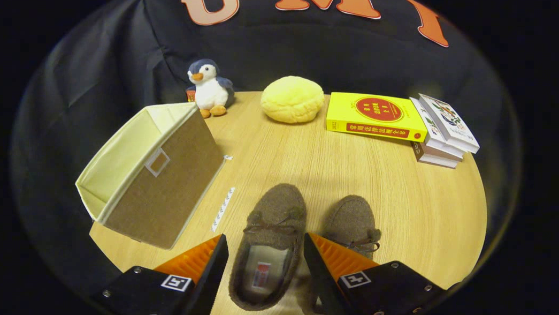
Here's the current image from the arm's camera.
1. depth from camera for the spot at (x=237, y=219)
about 29.2 cm
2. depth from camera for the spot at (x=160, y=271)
about 6.3 cm
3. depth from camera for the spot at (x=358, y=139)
about 39.5 cm
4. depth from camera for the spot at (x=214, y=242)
about 11.7 cm
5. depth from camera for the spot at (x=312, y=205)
about 29.8 cm
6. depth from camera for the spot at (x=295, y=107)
about 40.0 cm
